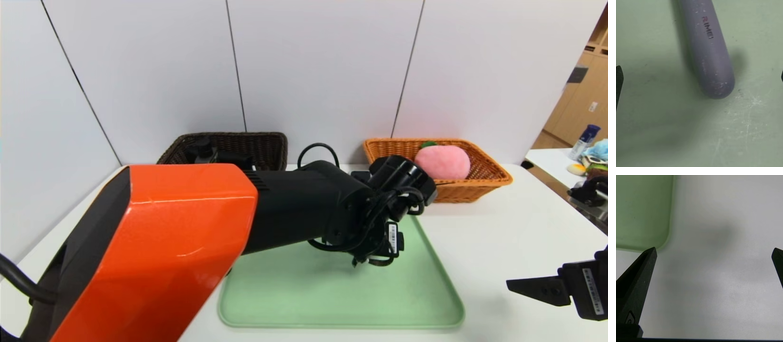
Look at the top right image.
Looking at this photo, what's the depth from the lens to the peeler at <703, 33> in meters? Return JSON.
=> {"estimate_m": 0.13}
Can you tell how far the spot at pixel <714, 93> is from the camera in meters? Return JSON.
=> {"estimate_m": 0.14}
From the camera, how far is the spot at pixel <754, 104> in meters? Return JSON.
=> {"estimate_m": 0.16}
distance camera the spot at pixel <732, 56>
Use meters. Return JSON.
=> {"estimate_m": 0.15}
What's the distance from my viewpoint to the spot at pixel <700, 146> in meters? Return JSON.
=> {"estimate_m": 0.16}
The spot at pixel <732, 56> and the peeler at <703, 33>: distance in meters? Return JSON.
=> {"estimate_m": 0.03}
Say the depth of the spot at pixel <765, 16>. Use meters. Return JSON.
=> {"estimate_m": 0.15}
